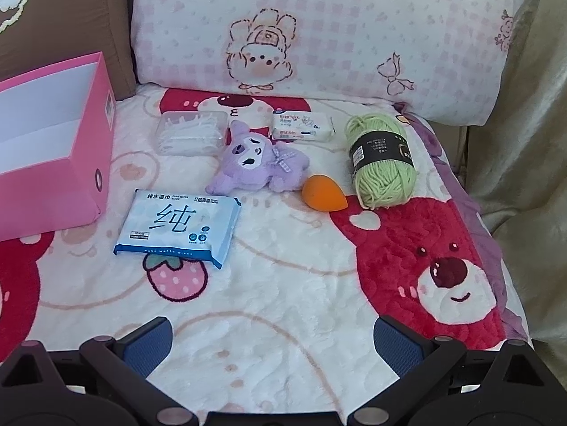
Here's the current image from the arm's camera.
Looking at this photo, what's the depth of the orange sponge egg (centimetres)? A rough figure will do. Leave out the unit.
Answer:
37
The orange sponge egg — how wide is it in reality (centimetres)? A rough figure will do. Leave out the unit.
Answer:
5
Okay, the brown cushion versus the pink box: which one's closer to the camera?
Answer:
brown cushion
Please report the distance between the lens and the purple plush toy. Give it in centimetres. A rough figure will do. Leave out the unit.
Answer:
37
